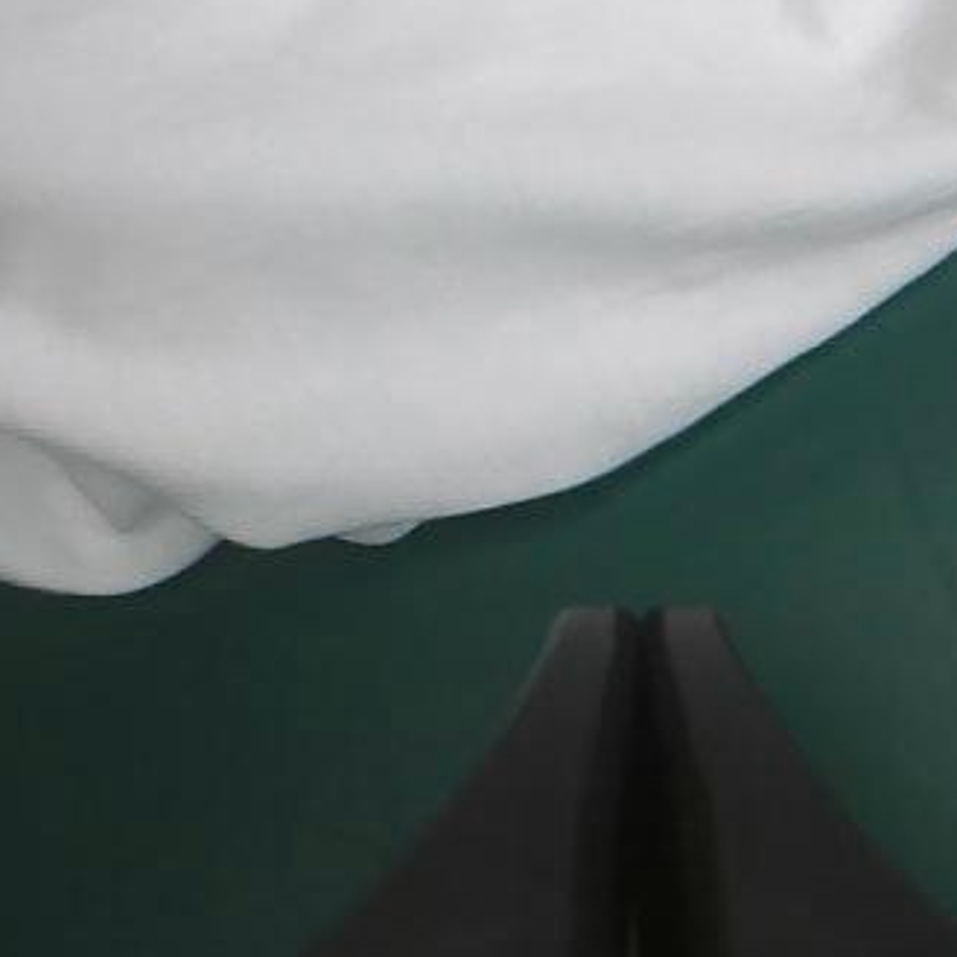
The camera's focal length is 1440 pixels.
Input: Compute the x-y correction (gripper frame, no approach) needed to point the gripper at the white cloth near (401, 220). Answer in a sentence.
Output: The move is 1.3 in to the left and 0.6 in up.
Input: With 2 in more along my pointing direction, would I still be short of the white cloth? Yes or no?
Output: yes
